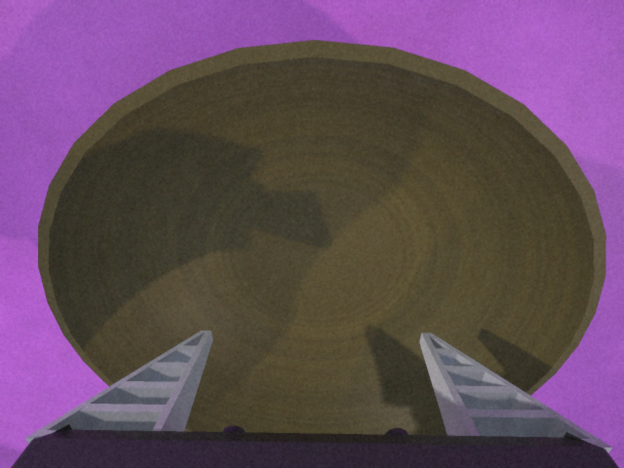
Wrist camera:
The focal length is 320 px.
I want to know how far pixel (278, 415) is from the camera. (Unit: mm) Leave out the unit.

167

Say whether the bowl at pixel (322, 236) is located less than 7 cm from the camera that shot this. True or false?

False.

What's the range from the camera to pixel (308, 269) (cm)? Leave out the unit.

15.4

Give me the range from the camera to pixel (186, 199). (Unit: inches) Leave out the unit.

4.9

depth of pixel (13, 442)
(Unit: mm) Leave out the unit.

268

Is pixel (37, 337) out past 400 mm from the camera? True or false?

False.

